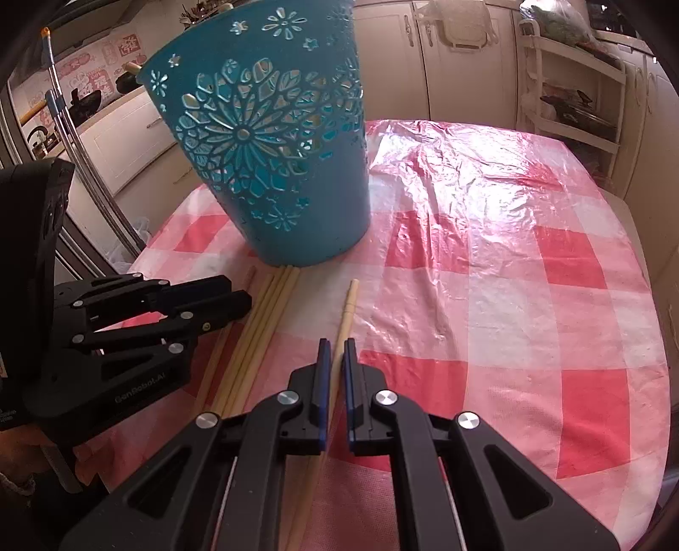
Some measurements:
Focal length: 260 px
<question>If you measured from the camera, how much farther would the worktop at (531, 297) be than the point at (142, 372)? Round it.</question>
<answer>by 5 centimeters</answer>
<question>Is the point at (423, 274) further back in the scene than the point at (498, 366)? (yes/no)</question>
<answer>yes</answer>
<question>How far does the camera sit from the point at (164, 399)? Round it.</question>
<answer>Roughly 13 centimeters from the viewpoint.</answer>
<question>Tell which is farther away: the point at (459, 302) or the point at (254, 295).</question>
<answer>Looks like the point at (254, 295).</answer>
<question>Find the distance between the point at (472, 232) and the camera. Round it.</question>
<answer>Estimated at 16 centimeters.</answer>
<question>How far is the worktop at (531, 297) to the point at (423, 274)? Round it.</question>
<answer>roughly 7 centimeters</answer>
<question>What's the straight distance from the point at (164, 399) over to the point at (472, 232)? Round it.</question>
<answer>About 24 centimeters.</answer>
